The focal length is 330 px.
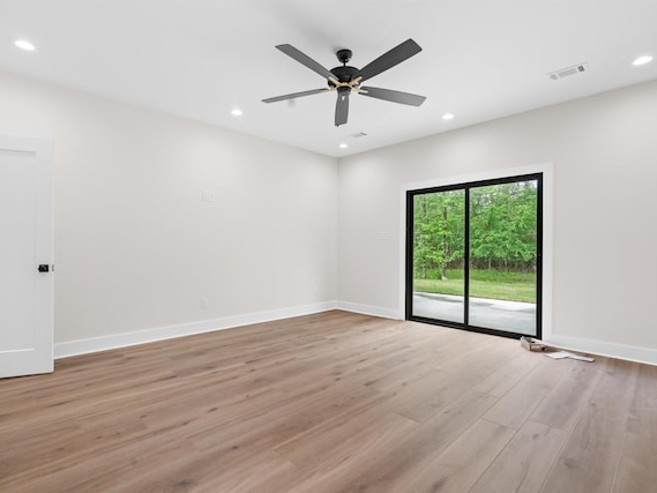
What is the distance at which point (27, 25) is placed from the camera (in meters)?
2.51

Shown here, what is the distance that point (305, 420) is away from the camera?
7.29 feet

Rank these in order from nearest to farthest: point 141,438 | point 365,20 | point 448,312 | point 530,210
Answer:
1. point 141,438
2. point 365,20
3. point 530,210
4. point 448,312

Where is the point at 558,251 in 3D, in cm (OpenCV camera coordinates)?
(270, 6, 401)

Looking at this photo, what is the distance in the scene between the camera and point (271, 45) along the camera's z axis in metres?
2.81

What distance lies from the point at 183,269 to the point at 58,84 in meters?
2.39

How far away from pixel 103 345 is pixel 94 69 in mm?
2874

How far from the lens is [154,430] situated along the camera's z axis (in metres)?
2.08

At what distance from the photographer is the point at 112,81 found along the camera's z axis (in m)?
3.37

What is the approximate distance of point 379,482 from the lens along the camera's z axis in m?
1.64

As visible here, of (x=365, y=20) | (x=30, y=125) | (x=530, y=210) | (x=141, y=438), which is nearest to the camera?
(x=141, y=438)

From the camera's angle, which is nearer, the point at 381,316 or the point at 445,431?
the point at 445,431

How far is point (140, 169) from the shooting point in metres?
3.98

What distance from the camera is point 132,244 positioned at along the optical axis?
3917 millimetres

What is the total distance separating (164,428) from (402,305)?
4022mm

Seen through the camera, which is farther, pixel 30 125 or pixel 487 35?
pixel 30 125

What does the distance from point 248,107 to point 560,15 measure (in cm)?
311

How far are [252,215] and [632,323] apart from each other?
478 cm

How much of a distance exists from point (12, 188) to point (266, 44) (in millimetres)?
2608

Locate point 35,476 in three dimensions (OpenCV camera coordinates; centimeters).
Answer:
(-147, 115, 162)

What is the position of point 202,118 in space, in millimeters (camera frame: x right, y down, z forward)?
(-1685, -1710, 4396)

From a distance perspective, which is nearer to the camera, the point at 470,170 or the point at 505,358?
the point at 505,358

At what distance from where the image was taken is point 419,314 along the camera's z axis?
5.41 meters
